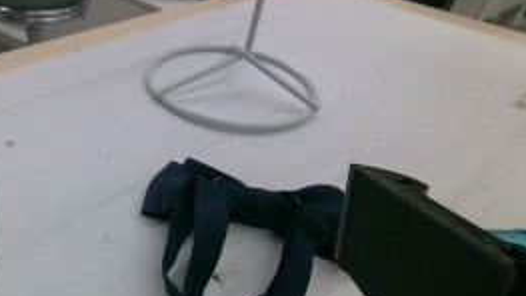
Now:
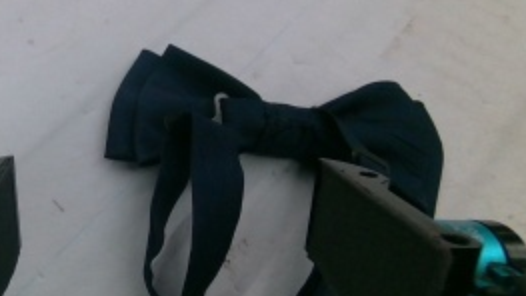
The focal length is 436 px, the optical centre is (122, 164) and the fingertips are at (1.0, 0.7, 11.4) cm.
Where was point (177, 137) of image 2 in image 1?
[188, 193]
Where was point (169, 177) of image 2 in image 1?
[183, 220]
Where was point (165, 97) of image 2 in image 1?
[182, 179]
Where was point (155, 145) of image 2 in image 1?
[175, 204]
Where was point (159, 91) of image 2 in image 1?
[178, 177]
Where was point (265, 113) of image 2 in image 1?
[246, 190]
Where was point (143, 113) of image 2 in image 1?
[167, 188]
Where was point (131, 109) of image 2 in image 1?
[159, 186]
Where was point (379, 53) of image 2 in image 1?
[331, 178]
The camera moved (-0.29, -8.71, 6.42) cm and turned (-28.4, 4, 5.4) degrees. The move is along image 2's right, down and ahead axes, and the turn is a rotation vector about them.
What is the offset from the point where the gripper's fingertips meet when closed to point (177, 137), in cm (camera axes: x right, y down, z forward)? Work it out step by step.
In image 1: (188, 193)
Lens distortion: small
Corrected for the turn = (188, 193) rotated by (28.4, -4, -5.4) degrees = (153, -40)
Shift in y = -40 - 137 = -177 px
Pixels from centre = -40 - 164 = -204 px
Depth = (focal length · move down - pixels from centre · move ahead) / shift = (436 · (-8.71) - (-204) · 6.42) / (-177) = (-3797.56 - (-1309.68)) / (-177) = -2487.88 / (-177) = 14.1 cm
Right of the camera = (x - centre x) · depth / focal length = (177 - 122) · 14.1 / 436 = 1.8 cm
Down from the camera = (y - centre y) · depth / focal length = (137 - 164) · 14.1 / 436 = -0.9 cm
From the fingertips = (right, down, depth) - fingertips = (1.8, -0.9, 14.1) - (1.0, 0.7, 11.4) = (0.8, -1.6, 2.7) cm
Is that point where the fingertips would close? no
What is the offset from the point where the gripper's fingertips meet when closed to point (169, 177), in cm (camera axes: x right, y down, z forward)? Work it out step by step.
In image 1: (183, 220)
Lens distortion: small
Corrected for the turn = (183, 220) rotated by (28.4, -4, -5.4) degrees = (149, -8)
Shift in y = -8 - 177 = -185 px
Pixels from centre = -8 - 164 = -172 px
Depth = (focal length · move down - pixels from centre · move ahead) / shift = (436 · (-8.71) - (-172) · 6.42) / (-185) = (-3797.56 - (-1104.24)) / (-185) = -2693.32 / (-185) = 14.6 cm
Right of the camera = (x - centre x) · depth / focal length = (169 - 122) · 14.6 / 436 = 1.6 cm
Down from the camera = (y - centre y) · depth / focal length = (177 - 164) · 14.6 / 436 = 0.4 cm
From the fingertips = (right, down, depth) - fingertips = (1.6, 0.4, 14.6) - (1.0, 0.7, 11.4) = (0.6, -0.3, 3.2) cm
Is that point where the fingertips would close? no
